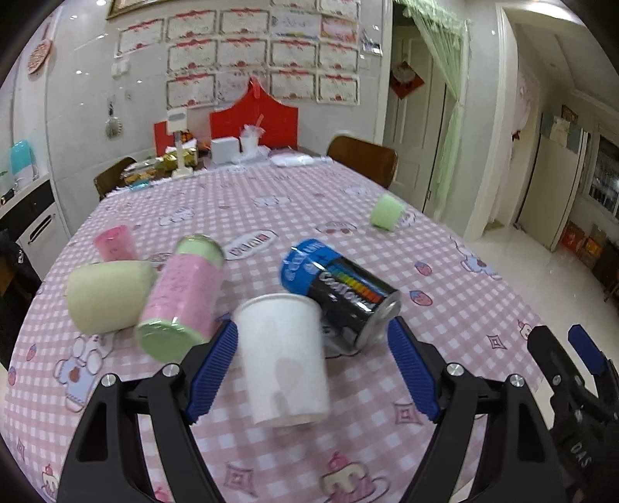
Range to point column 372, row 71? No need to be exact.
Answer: 112 centimeters
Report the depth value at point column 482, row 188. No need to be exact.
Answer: 161 centimeters
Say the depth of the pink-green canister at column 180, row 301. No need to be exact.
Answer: 17 centimeters
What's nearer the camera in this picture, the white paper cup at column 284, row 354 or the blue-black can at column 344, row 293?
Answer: The white paper cup
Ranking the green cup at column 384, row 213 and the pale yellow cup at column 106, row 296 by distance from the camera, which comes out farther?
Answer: The green cup
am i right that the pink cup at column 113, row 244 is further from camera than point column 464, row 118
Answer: No
